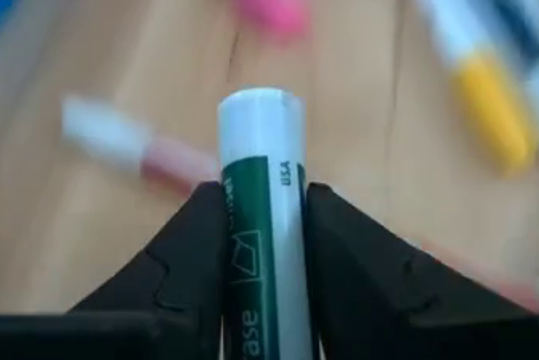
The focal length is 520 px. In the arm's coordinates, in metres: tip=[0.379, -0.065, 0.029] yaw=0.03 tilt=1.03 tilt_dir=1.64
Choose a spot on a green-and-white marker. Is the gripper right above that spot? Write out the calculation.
Green-and-white marker: at (262, 196)
Where the gripper would land: (267, 211)
Gap right in the picture: about -0.001 m
Gap up in the picture: about -0.005 m (as if seen from straight overhead; perspective puts the point's pixel above the landing spot)
Picture right, in the arm's axes = (cos(yaw), sin(yaw)) = (cos(0.03), sin(0.03)) = (1.000, 0.030)
Picture up, in the arm's axes = (-sin(yaw), cos(yaw)) = (-0.030, 1.000)
Move = gap right * picture right + gap up * picture up = -0.001 * (1.000, 0.030) + (-0.005) * (-0.030, 1.000) = (-0.001, -0.005) m
New position = tip + move = (0.379, -0.065) + (-0.001, -0.005) = (0.378, -0.070) m
Distance to move = sqrt((-0.001)^2 + (-0.005)^2) = 0.005 m
Lined up (within 0.02 m)? 0.005 < 0.02, so yes
